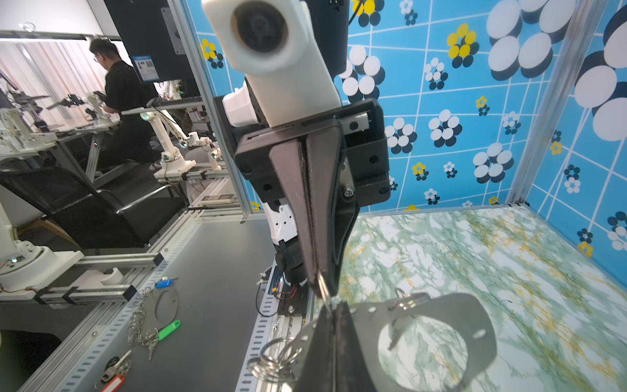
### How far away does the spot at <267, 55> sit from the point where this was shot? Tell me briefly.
In this image, the depth of the spot at <267, 55> is roughly 0.098 m.

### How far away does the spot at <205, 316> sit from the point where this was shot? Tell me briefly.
In this image, the depth of the spot at <205, 316> is roughly 0.541 m.

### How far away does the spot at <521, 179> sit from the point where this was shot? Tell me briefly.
In this image, the depth of the spot at <521, 179> is roughly 0.781 m.

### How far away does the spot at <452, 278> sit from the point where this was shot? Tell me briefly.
In this image, the depth of the spot at <452, 278> is roughly 0.562 m.

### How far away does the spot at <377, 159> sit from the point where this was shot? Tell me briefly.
In this image, the depth of the spot at <377, 159> is roughly 0.158 m.

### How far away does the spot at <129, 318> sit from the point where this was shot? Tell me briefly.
In this image, the depth of the spot at <129, 318> is roughly 0.560 m.

